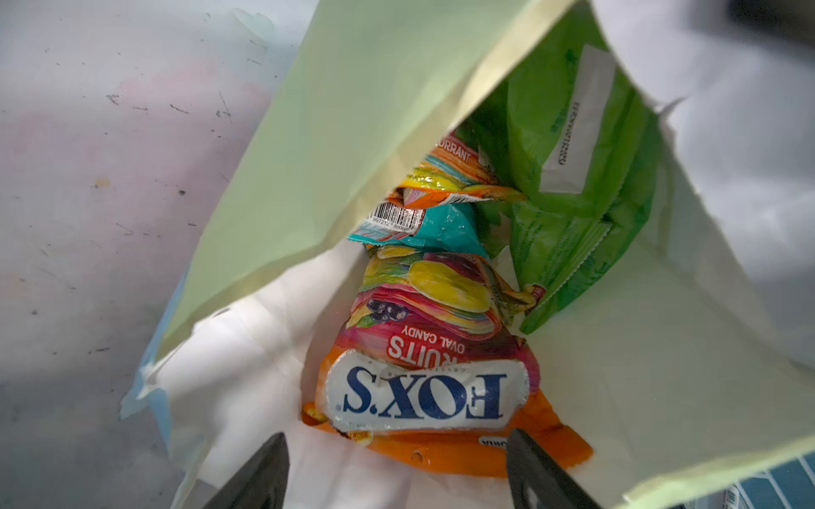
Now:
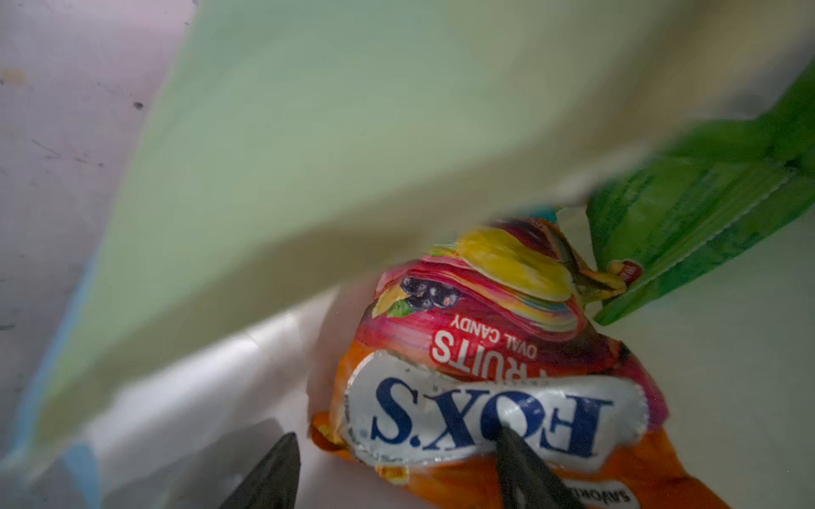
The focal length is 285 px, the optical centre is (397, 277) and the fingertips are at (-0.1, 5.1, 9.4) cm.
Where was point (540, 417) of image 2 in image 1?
[462, 394]
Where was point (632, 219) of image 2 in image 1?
[533, 255]
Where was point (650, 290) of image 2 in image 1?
[552, 304]
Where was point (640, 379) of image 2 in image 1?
[524, 358]
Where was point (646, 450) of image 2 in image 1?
[532, 407]
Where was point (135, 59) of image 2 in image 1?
[179, 161]
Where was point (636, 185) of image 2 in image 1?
[533, 231]
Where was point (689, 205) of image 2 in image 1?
[563, 244]
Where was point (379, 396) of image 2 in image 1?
[349, 379]
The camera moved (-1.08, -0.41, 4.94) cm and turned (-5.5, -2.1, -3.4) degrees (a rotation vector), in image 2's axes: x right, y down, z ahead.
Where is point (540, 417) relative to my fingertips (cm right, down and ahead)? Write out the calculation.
Same point in image 1: (462, 394)
Lens distortion: small
Corrected for the turn = (462, 394) rotated by (5.5, 2.1, 3.4) degrees = (465, 368)
Parallax in x = 465 - 540 = -75 px
Pixels from centre = 465 - 397 = 68 px
Depth = (focal length · move right - pixels from centre · move ahead) / parallax = (285 · (-1.08) - 68 · 4.94) / (-75) = (-307.8 - 335.92) / (-75) = -643.72 / (-75) = 8.6 cm
Right of the camera ≈ 4.3 cm
Down from the camera ≈ 3.9 cm
Offset = (right, down, depth) - fingertips = (4.3, 3.9, 8.6) - (-0.1, 5.1, 9.4) = (4.4, -1.2, -0.8) cm
Is that point where the fingertips would close? maybe
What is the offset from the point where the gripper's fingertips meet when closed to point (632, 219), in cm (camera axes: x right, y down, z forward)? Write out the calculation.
Same point in image 1: (533, 255)
Lens distortion: small
Corrected for the turn = (533, 255) rotated by (5.5, 2.1, 3.4) degrees = (550, 235)
Parallax in x = 550 - 632 = -82 px
Pixels from centre = 550 - 397 = 153 px
Depth = (focal length · move right - pixels from centre · move ahead) / parallax = (285 · (-1.08) - 153 · 4.94) / (-82) = (-307.8 - 755.82) / (-82) = -1063.62 / (-82) = 13.0 cm
Right of the camera = (x - centre x) · depth / focal length = (632 - 397) · 13.0 / 285 = 10.7 cm
Down from the camera = (y - centre y) · depth / focal length = (219 - 277) · 13.0 / 285 = -2.6 cm
Offset = (right, down, depth) - fingertips = (10.7, -2.6, 13.0) - (-0.1, 5.1, 9.4) = (10.8, -7.7, 3.6) cm
Is that point where the fingertips would close? no
